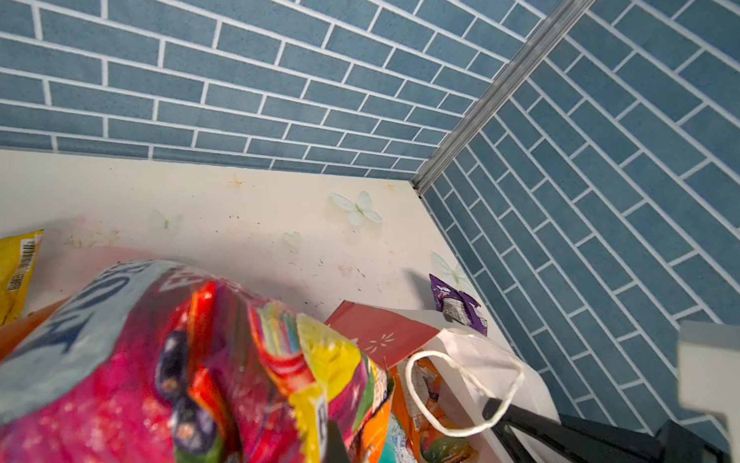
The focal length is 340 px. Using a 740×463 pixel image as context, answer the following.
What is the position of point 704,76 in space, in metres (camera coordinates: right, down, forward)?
(0.463, -0.205, 0.577)

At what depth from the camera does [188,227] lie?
17.26 inches

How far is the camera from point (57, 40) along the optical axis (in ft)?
1.06

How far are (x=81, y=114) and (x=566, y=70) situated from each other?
804 millimetres

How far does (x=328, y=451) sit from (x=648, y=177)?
0.71 m

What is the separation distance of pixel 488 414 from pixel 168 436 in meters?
0.20

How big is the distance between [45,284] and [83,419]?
38.9 centimetres

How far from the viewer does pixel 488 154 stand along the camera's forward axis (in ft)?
2.64

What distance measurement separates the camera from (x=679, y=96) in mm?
594

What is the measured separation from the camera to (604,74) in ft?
2.15

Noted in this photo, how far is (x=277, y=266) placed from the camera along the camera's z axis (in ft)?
1.60

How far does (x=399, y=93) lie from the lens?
2.124ft

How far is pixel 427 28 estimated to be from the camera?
0.57 meters

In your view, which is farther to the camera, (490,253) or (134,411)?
(490,253)

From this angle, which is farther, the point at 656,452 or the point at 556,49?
the point at 556,49

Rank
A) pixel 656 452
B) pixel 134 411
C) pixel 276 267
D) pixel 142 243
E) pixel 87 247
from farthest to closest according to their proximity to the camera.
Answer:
pixel 276 267 > pixel 142 243 > pixel 87 247 > pixel 656 452 > pixel 134 411

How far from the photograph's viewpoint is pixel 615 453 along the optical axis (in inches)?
7.60

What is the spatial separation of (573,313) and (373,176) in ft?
1.53

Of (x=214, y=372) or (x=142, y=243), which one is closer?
(x=214, y=372)

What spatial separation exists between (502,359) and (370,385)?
0.481 feet

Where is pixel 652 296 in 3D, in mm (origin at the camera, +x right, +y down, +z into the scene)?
(434, 96, 614)

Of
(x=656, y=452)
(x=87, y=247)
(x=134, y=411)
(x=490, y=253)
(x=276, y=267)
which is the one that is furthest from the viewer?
(x=490, y=253)

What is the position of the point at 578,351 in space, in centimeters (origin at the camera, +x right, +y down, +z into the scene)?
(37.0, 20.5, 68.2)
